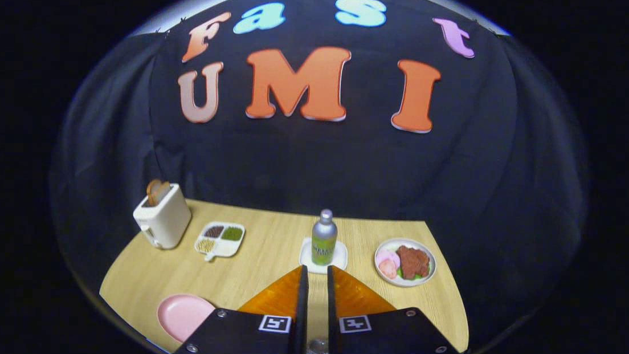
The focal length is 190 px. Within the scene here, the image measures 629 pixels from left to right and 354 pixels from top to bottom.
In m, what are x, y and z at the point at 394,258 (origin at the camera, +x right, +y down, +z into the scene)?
(0.227, 0.260, 0.446)

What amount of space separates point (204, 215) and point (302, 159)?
46.8 cm

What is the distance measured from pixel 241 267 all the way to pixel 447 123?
0.838m

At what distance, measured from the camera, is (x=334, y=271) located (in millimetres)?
125

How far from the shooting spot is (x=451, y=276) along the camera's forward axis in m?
0.362

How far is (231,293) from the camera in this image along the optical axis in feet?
1.131

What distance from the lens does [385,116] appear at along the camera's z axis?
547mm

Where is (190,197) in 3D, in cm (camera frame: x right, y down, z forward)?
(-75.0, 12.4, 93.9)

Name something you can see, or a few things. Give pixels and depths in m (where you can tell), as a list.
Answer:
- round white plate (433,269): 0.380 m
- pink plate (181,315)
- small white square tray (340,259): 0.472 m
- white toaster (164,218): 0.425 m
- wooden worktop (269,247): 0.523 m
- white divided dish (220,241): 0.504 m

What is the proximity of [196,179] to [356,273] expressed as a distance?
89.5cm

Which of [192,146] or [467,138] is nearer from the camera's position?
[467,138]

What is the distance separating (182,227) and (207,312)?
0.376m

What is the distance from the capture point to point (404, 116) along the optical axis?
0.532 metres

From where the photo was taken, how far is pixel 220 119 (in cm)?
65.0

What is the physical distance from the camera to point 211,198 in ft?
2.948

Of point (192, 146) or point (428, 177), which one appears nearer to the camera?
point (428, 177)

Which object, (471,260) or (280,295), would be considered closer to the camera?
(280,295)

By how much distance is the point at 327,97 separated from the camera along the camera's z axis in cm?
54.7
